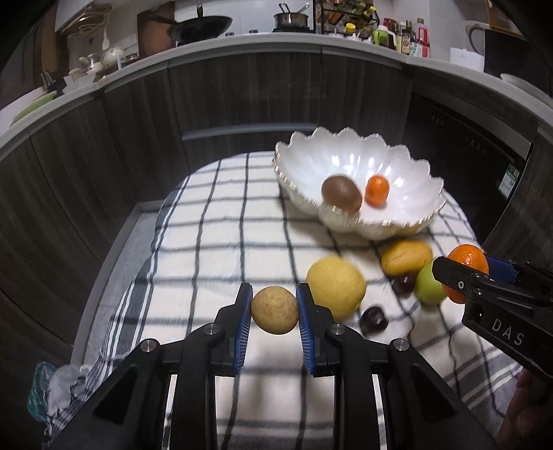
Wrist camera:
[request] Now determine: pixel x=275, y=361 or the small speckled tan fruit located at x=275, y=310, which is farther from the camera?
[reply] Pixel x=275, y=361.
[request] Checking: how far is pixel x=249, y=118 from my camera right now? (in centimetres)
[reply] 76.6 centimetres.
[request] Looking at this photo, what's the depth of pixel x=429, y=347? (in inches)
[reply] 6.4 inches.
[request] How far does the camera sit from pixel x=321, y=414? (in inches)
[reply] 5.2 inches.
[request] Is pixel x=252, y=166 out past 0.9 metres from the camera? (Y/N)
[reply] N.
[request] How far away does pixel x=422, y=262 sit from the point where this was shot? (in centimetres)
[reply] 21.0 centimetres.
